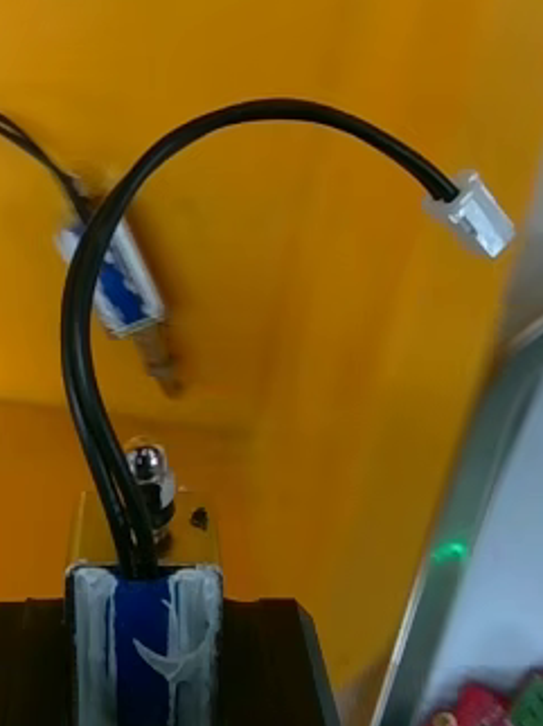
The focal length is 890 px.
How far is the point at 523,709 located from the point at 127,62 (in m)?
0.214

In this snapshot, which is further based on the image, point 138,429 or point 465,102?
point 138,429

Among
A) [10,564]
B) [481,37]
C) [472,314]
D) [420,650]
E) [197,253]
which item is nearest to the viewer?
[481,37]

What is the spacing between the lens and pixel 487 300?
0.150 meters

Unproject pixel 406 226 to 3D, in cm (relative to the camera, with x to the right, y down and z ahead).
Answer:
(2.2, -2.3, 14.9)

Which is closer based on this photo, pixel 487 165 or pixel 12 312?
pixel 487 165

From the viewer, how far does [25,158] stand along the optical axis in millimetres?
194

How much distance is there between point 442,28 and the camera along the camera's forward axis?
0.464 ft

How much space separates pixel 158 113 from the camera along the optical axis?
7.56 inches

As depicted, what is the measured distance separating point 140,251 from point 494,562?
0.133 metres

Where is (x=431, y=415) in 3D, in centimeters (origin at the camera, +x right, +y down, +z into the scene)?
(2.7, 0.8, 16.0)

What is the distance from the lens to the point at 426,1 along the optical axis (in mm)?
150

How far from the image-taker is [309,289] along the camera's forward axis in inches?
8.12

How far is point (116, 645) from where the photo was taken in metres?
0.094

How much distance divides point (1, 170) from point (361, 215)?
0.273ft

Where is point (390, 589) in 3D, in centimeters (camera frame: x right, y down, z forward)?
(2.1, 4.1, 17.7)

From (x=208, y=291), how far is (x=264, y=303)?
1.4cm

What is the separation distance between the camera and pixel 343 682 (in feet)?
0.617

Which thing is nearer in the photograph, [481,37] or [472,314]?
[481,37]

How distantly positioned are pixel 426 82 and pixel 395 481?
0.229ft

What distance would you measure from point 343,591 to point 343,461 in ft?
0.081

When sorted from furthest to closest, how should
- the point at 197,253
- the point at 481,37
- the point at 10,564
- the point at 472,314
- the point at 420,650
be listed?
the point at 420,650 → the point at 197,253 → the point at 10,564 → the point at 472,314 → the point at 481,37

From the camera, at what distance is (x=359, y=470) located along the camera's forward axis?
0.165m
